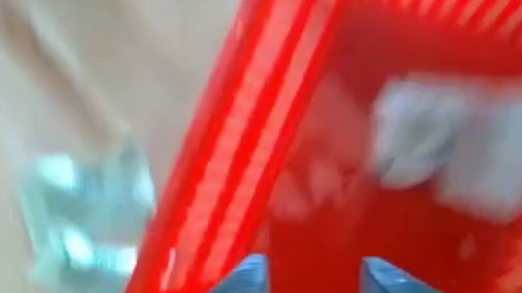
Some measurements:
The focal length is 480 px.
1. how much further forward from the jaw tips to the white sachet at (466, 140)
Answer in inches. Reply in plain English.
For the fingertips to be even with the white sachet at (466, 140), the arm must advance 2.6 in.
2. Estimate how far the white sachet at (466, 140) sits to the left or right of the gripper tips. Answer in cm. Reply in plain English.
In the left-right direction, the white sachet at (466, 140) is displaced from the claw by 5.6 cm right.
